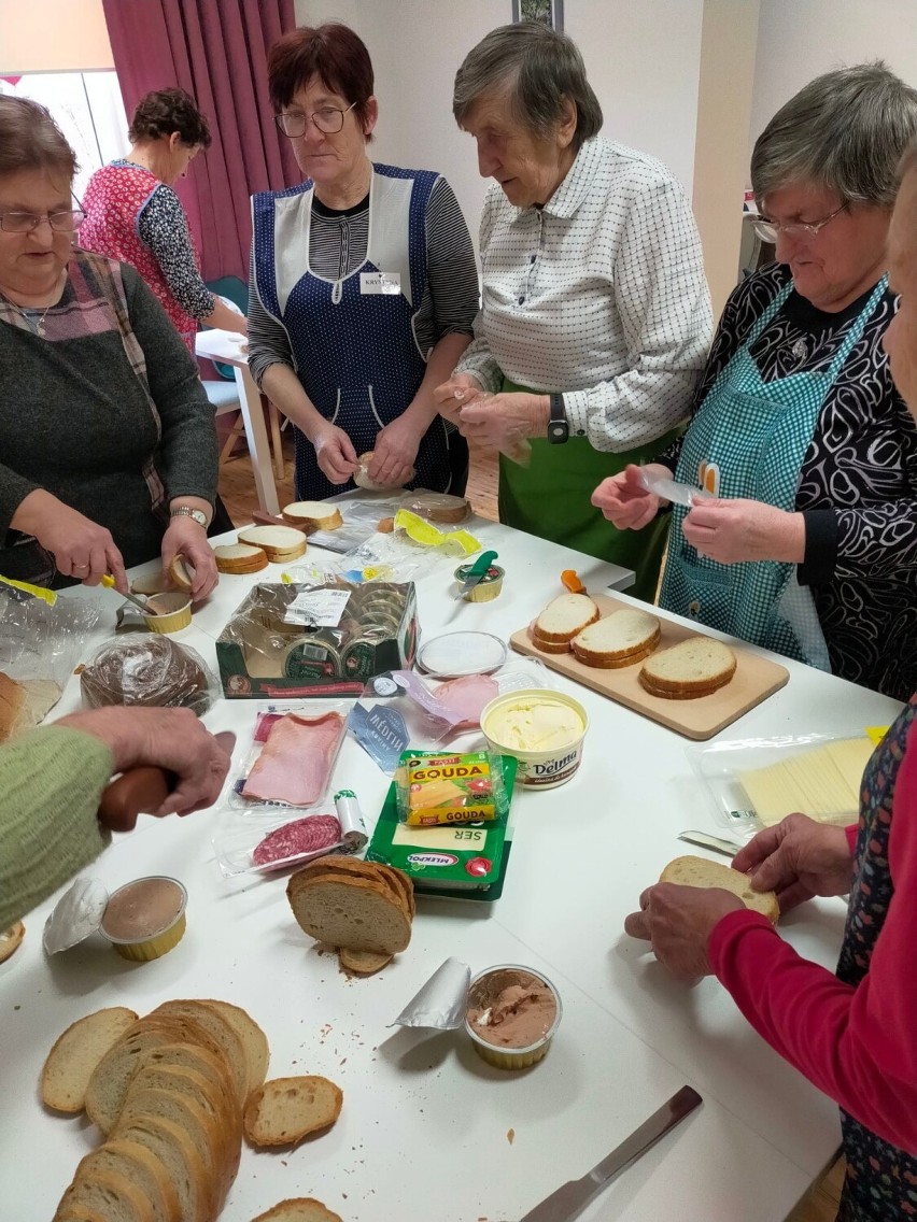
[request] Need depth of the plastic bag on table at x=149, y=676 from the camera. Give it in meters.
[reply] 1.3 m.
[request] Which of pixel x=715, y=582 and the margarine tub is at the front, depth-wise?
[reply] The margarine tub.
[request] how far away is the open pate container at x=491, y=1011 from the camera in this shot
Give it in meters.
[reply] 0.9 m.
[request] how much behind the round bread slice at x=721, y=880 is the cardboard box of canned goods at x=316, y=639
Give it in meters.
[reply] 0.4 m.
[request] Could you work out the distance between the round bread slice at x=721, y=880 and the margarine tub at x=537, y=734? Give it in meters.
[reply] 0.3 m.
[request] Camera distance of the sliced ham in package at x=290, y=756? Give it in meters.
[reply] 1.2 m.
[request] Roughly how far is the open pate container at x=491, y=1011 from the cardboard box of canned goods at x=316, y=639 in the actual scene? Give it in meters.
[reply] 0.6 m.
